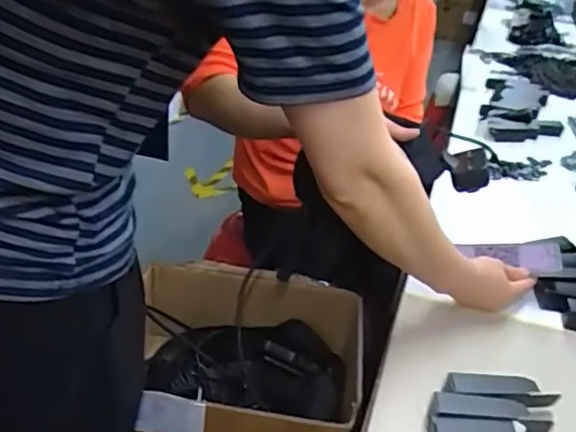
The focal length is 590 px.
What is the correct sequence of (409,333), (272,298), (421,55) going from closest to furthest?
(409,333), (272,298), (421,55)

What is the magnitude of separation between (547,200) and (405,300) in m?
0.501

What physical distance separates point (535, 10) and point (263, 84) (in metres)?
2.002

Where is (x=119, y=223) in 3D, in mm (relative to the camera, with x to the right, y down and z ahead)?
(-143, 7, 515)

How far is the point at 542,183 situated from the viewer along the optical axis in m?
1.076

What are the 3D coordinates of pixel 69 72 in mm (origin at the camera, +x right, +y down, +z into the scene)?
(-139, -91, 396)

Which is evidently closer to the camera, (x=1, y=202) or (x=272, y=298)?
(x=1, y=202)

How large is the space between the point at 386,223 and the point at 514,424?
224 millimetres

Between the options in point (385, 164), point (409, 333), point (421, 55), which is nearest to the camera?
point (385, 164)

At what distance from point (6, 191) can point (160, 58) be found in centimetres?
14.2

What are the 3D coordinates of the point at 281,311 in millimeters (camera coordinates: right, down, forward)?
(-9, 149, 921)

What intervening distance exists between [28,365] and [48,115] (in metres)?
0.188

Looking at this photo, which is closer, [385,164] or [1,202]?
[1,202]

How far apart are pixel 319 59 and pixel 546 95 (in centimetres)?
127.1

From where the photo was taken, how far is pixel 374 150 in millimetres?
483

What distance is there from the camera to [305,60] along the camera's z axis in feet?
1.327

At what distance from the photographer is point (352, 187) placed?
0.509m

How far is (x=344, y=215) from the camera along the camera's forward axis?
0.545m

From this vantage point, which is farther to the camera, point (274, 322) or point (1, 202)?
point (274, 322)

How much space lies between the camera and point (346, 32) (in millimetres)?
401

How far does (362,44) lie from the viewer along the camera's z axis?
41.7cm

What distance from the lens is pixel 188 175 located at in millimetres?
2743

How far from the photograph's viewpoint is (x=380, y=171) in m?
0.503
